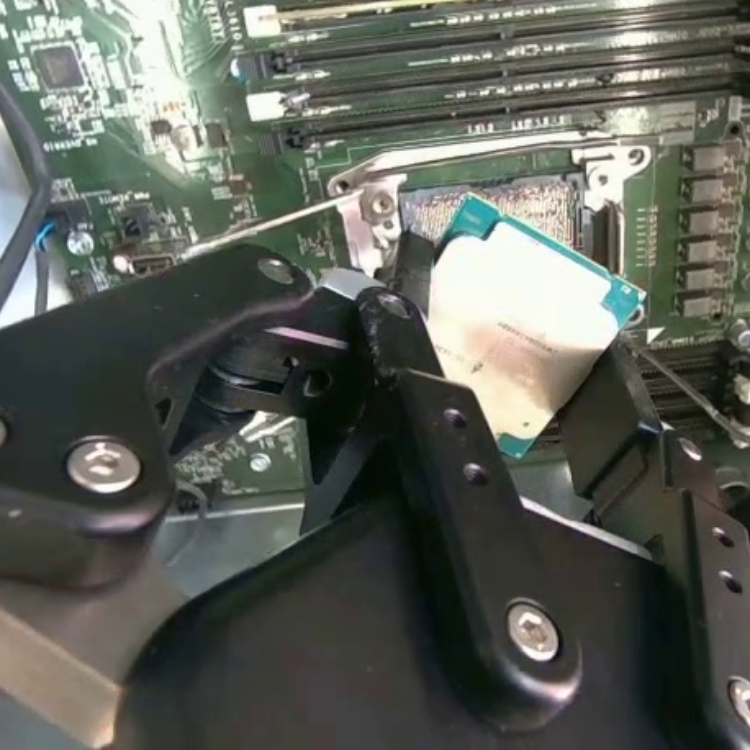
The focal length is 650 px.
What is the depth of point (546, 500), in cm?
24.9
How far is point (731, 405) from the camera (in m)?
0.24
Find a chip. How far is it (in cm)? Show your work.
Location: (58, 61)
Edges: (39, 72), (77, 63)
Span in pixels = √((77 - 39)² + (72 - 63)²) = 39 px
True span ≈ 1.2 cm
Depth = focal length × true span / span in pixels = 650 × 1.2 / 39 = 20.0 cm
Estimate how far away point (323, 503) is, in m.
0.10
